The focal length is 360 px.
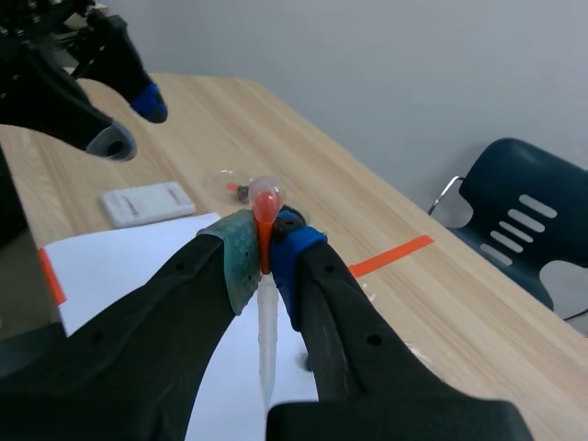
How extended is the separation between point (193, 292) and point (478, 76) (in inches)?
47.32

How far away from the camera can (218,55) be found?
1.273 metres

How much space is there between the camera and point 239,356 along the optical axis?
0.347 meters

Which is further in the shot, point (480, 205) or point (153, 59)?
point (153, 59)

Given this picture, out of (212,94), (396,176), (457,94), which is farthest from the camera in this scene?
(396,176)

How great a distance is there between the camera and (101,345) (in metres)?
0.061

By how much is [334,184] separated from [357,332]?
616mm

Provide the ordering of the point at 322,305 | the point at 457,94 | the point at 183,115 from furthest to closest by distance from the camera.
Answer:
the point at 457,94 > the point at 183,115 > the point at 322,305

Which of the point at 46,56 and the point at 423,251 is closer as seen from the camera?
the point at 46,56

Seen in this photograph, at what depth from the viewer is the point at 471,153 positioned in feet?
3.862

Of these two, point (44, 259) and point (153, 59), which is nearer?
point (44, 259)

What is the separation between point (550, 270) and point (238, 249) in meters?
1.400

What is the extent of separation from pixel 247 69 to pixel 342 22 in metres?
0.366

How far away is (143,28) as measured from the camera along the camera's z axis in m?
1.317

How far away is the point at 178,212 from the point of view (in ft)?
1.540

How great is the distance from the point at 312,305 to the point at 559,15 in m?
1.205

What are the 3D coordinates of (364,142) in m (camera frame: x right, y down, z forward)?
(0.229, -0.269, 1.279)

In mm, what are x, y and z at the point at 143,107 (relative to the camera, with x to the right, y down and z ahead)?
(-136, -98, 312)

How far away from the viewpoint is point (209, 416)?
0.298m

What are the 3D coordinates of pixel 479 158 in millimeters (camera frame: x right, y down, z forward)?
(555, -186, 1105)

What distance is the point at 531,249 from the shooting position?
112.6 centimetres

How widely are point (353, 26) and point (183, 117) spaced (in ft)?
2.225

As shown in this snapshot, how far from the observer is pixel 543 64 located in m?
0.988
